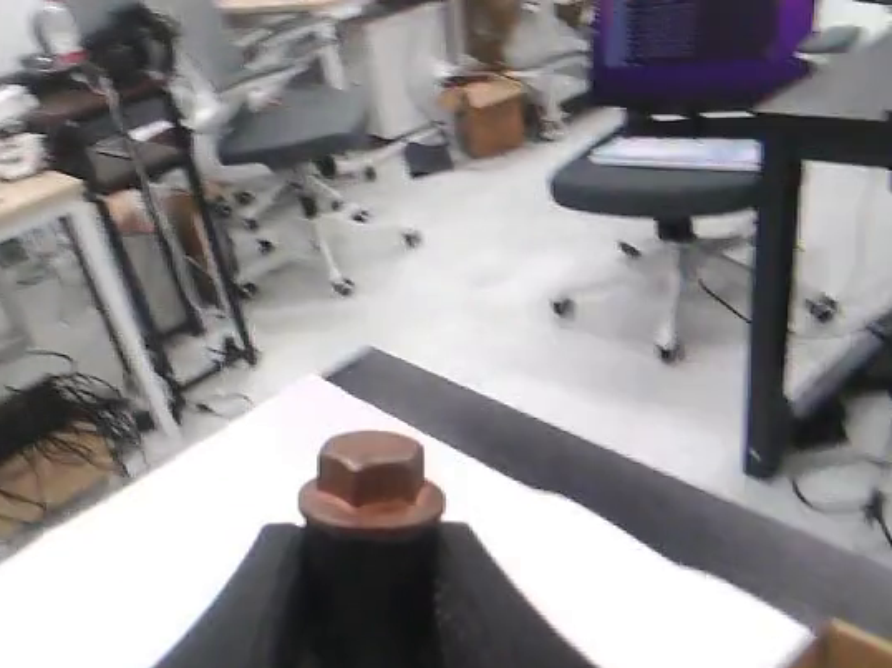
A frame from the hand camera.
Question: In this image, is the box at x=488, y=106 narrower than 0.1 meters? Yes or no?
Answer: No.

